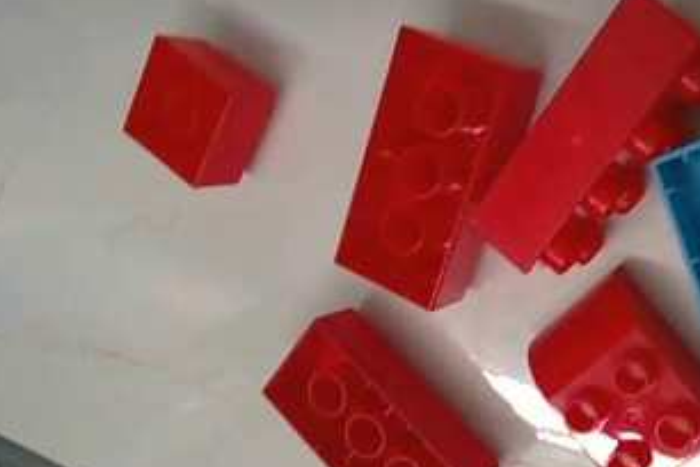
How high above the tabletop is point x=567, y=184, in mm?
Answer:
approx. 31 mm
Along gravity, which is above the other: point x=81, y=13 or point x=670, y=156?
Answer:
point x=670, y=156
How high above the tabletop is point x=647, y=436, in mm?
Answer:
approx. 18 mm
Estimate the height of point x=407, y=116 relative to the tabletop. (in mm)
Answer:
approx. 20 mm
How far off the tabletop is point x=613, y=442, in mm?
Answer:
approx. 18 mm
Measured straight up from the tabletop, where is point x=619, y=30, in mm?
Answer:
approx. 30 mm
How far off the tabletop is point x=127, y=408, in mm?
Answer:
approx. 0 mm
